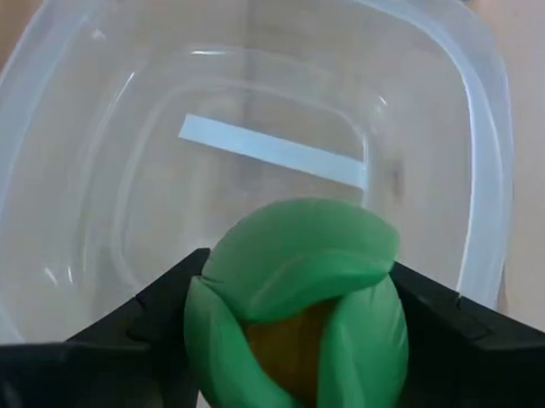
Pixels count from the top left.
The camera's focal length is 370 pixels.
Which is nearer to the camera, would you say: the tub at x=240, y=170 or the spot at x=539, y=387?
The spot at x=539, y=387, I think.
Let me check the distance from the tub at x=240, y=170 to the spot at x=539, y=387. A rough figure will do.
Straight line: 13 cm.
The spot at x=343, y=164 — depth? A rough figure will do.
Looks like 17 cm.
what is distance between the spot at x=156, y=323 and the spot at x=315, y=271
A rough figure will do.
Estimated: 3 cm.
